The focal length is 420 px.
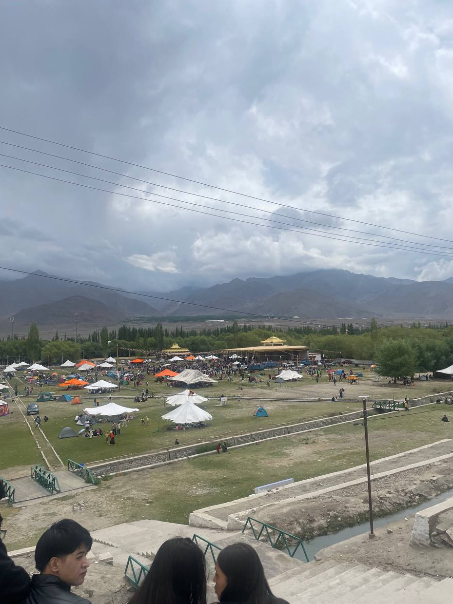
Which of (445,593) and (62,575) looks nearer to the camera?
(62,575)

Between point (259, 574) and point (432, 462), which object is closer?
point (259, 574)

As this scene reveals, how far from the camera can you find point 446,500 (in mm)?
11486

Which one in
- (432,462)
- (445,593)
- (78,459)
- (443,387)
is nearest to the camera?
(445,593)

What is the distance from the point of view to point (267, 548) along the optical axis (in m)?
10.7

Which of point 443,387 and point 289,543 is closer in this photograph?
point 289,543

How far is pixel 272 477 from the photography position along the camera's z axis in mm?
18797

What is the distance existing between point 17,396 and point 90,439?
24.0 metres

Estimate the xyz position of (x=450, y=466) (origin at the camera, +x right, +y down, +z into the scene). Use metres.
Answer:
(9.81, 7.23, 18.30)

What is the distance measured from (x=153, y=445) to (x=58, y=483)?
7.15m

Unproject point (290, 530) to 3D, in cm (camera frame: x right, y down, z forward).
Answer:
(195, 700, 1276)

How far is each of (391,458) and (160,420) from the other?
58.9ft

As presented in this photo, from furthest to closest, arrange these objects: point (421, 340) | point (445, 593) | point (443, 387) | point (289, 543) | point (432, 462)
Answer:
point (421, 340) > point (443, 387) > point (432, 462) > point (289, 543) > point (445, 593)

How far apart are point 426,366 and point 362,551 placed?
52133mm

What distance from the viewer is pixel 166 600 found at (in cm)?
244

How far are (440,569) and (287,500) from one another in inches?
232

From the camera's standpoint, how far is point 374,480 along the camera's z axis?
16378 mm

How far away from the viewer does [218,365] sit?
72402 millimetres

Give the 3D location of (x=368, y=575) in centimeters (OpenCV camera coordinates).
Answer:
(303, 585, 888)

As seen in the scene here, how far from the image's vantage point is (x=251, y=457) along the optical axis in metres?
22.4

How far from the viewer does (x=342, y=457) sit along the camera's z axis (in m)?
21.3

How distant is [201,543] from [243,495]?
6.52m

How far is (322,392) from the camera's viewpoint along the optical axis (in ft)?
145
